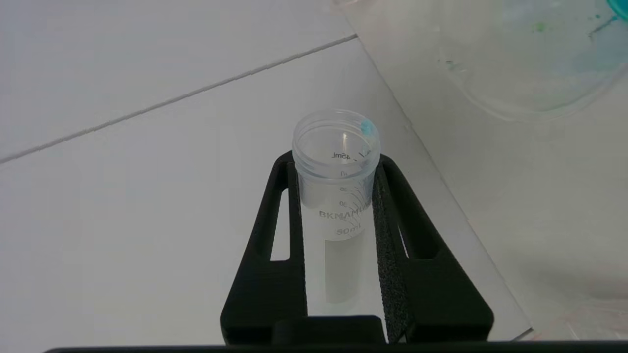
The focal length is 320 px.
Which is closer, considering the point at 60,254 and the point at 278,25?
the point at 60,254

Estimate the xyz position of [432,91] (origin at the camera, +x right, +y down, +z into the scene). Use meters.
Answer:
(0.137, -0.093, 0.354)

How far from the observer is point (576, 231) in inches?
10.09

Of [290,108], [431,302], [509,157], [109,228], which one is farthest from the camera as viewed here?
[290,108]

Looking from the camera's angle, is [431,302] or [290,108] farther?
[290,108]

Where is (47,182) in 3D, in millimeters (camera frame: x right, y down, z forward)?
(-280, 9, 333)

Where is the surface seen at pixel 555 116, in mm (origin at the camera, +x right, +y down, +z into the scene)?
(183, -43, 234)

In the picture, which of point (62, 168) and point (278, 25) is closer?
point (62, 168)

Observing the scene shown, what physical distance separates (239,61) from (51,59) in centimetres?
21.8

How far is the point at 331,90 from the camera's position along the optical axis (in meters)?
0.40

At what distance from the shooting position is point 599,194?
226mm

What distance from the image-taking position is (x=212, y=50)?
40.1 centimetres

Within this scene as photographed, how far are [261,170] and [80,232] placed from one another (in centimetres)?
19.6

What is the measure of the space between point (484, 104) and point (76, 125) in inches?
16.97

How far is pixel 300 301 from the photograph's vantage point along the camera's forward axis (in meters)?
0.07

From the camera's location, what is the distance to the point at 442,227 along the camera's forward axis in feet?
1.17

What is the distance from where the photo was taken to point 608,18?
173 millimetres

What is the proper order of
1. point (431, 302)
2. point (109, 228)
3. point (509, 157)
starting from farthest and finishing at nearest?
1. point (109, 228)
2. point (509, 157)
3. point (431, 302)

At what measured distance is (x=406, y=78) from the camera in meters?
0.37

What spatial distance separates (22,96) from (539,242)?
22.37 inches

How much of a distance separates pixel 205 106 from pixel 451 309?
0.36 m

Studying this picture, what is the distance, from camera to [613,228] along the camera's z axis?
0.23 meters

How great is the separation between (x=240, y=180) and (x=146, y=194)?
100 millimetres
